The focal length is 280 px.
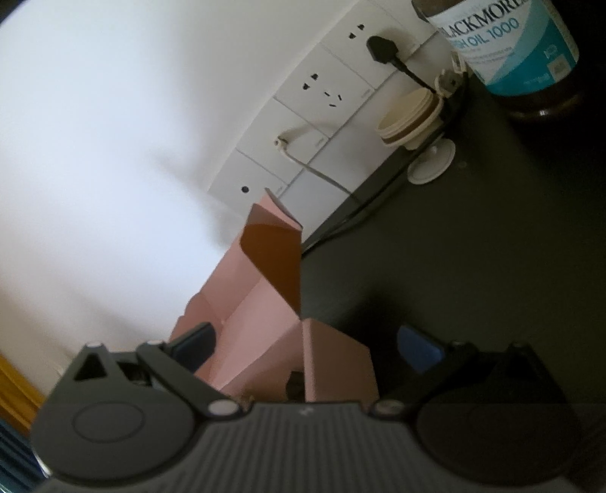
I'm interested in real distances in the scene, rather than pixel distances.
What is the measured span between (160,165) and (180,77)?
0.444 feet

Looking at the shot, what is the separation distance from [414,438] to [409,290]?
144mm

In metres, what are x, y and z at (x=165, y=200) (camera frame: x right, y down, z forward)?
(-0.220, -0.091, 0.393)

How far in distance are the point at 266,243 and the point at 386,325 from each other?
0.329 feet

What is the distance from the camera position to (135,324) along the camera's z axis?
622 mm

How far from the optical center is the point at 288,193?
1.219ft

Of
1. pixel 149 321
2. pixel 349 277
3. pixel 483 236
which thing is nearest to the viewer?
pixel 483 236

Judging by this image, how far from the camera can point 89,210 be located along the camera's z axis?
40.9 cm

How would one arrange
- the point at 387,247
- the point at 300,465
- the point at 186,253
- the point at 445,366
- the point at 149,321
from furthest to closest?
the point at 149,321 > the point at 186,253 > the point at 387,247 > the point at 445,366 > the point at 300,465

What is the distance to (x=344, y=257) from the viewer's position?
0.930 feet

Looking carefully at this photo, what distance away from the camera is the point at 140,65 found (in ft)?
0.85

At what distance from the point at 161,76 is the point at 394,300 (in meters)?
0.38

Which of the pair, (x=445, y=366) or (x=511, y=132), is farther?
(x=511, y=132)

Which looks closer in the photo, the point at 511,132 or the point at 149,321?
the point at 511,132

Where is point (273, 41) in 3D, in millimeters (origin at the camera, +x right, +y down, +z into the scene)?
(-37, -250, 250)

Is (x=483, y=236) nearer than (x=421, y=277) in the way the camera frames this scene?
Yes

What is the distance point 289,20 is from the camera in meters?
0.23

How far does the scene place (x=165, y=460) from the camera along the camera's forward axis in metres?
0.04

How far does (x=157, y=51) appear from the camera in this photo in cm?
25.0

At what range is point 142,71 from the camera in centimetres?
26.5

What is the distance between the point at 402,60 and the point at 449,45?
6.7cm

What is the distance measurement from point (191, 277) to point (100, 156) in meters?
0.28

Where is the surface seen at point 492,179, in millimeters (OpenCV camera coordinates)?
(131, -56, 159)
